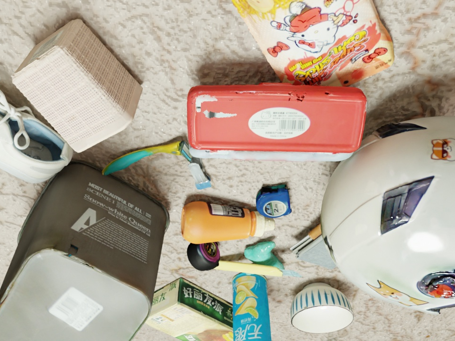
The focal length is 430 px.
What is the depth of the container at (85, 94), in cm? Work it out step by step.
Opposite edges: (39, 42), (121, 131)
Real size across the line of sight ≈ 13.8 cm
Size in pixels = √((121 − 39)² + (131 − 42)²) = 121 px
Distance from the camera = focal length × real size / size in pixels = 430 × 13.8 / 121 = 49.0 cm
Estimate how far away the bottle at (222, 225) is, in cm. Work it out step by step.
Opposite edges: (181, 222), (274, 222)
Real size across the line of sight ≈ 14.8 cm
Size in pixels = 274 − 181 = 93 px
Distance from the camera = focal length × real size / size in pixels = 430 × 14.8 / 93 = 68.4 cm
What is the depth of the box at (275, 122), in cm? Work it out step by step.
Opposite edges: (186, 117), (365, 121)
Real size across the line of sight ≈ 21.7 cm
Size in pixels = √((365 − 186)² + (121 − 117)²) = 179 px
Distance from the camera = focal length × real size / size in pixels = 430 × 21.7 / 179 = 52.1 cm
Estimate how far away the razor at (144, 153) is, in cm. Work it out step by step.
Opposite edges: (102, 170), (190, 155)
Real size across the line of sight ≈ 12.7 cm
Size in pixels = √((190 − 102)² + (170 − 155)²) = 89 px
Distance from the camera = focal length × real size / size in pixels = 430 × 12.7 / 89 = 61.4 cm
